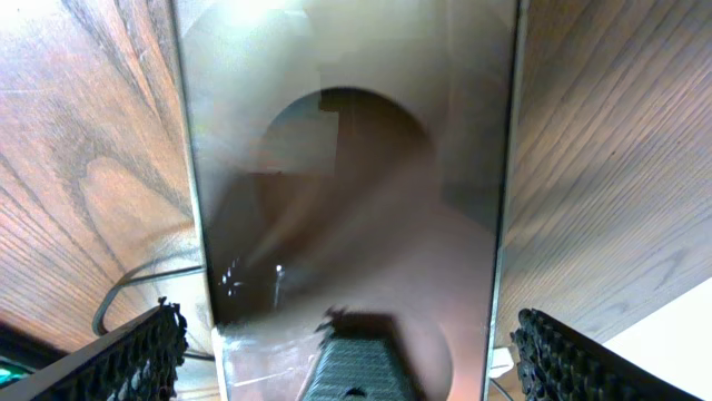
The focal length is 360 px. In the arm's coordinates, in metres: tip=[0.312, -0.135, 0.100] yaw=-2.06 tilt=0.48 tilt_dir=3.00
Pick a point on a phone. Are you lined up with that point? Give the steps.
Phone: pixel (349, 100)
Spot straight below the gripper: (355, 329)
Gap right in the picture ≈ 0.004 m
Gap up in the picture ≈ 0.048 m
Picture right, in the arm's axes = (cos(yaw), sin(yaw)) = (cos(-2.06), sin(-2.06)) = (-0.470, -0.883)
Picture up, in the arm's axes = (-sin(yaw), cos(yaw)) = (0.883, -0.470)
Move = gap right × picture right + gap up × picture up = 0.004 × (-0.470, -0.883) + 0.048 × (0.883, -0.470) = (0.041, -0.026) m
Goal = tip + move = (0.312, -0.135) + (0.041, -0.026) = (0.353, -0.161) m
Length of the move = √(0.041² + (-0.026)²) = 0.049 m
Lined up (within 0.02 m)? 0.049 ≥ 0.02, so no
